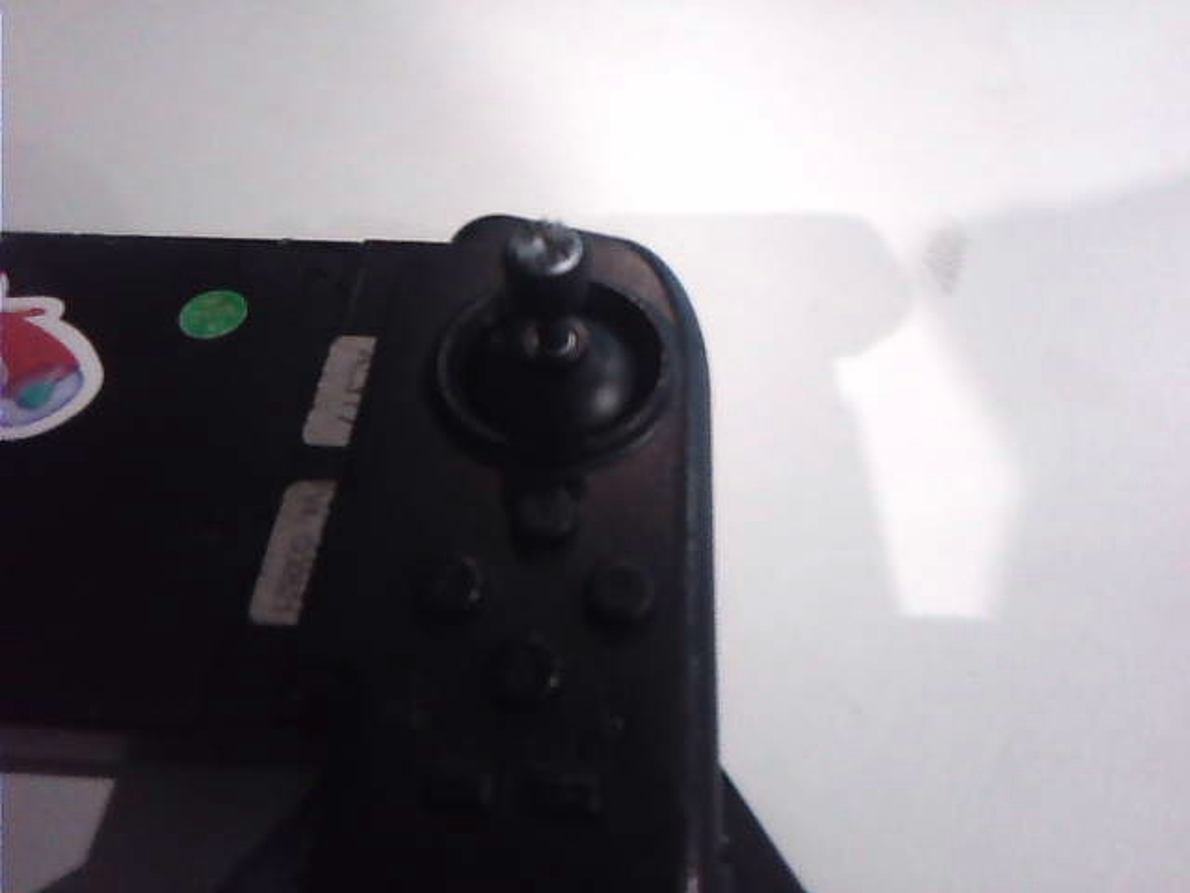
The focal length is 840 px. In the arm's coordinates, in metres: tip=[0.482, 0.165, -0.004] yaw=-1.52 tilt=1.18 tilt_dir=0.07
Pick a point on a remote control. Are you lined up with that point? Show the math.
Remote control: pixel (357, 506)
Going straight down, the gripper lands at: (526, 773)
Offset right in the image ≈ -0.020 m
Offset up in the image ≈ 0.025 m
Image right, in the arm's axes = (cos(yaw), sin(yaw)) = (cos(-1.52), sin(-1.52)) = (0.051, -0.999)
Image up, in the arm's axes = (-sin(yaw), cos(yaw)) = (0.999, 0.051)
Move = offset right × image right + offset up × image up = -0.020 × (0.051, -0.999) + 0.025 × (0.999, 0.051) = (0.024, 0.021) m
Target = tip + move = (0.482, 0.165) + (0.024, 0.021) = (0.506, 0.186) m
Distance to move = √(0.024² + 0.021²) = 0.032 m
Lined up (within 0.02 m)? 0.032 ≥ 0.02, so no
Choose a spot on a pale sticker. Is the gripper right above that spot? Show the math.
Pale sticker: pixel (279, 596)
Going straight down, the gripper lands at: (526, 773)
Offset right in the image ≈ -0.029 m
Offset up in the image ≈ 0.018 m
Image right, in the arm's axes = (cos(yaw), sin(yaw)) = (cos(-1.52), sin(-1.52)) = (0.051, -0.999)
Image up, in the arm's axes = (-sin(yaw), cos(yaw)) = (0.999, 0.051)
Move = offset right × image right + offset up × image up = -0.029 × (0.051, -0.999) + 0.018 × (0.999, 0.051) = (0.017, 0.030) m
Target = tip + move = (0.482, 0.165) + (0.017, 0.030) = (0.499, 0.195) m
Distance to move = √(0.017² + 0.030²) = 0.034 m
Lined up (within 0.02 m)? 0.034 ≥ 0.02, so no
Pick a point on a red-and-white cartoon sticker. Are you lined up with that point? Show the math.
Red-and-white cartoon sticker: pixel (51, 371)
Going straight down, the gripper lands at: (526, 773)
Offset right in the image ≈ -0.071 m
Offset up in the image ≈ 0.052 m
Image right, in the arm's axes = (cos(yaw), sin(yaw)) = (cos(-1.52), sin(-1.52)) = (0.051, -0.999)
Image up, in the arm's axes = (-sin(yaw), cos(yaw)) = (0.999, 0.051)
Move = offset right × image right + offset up × image up = -0.071 × (0.051, -0.999) + 0.052 × (0.999, 0.051) = (0.048, 0.074) m
Target = tip + move = (0.482, 0.165) + (0.048, 0.074) = (0.530, 0.239) m
Distance to move = √(0.048² + 0.074²) = 0.088 m
Lined up (within 0.02 m)? 0.088 ≥ 0.02, so no
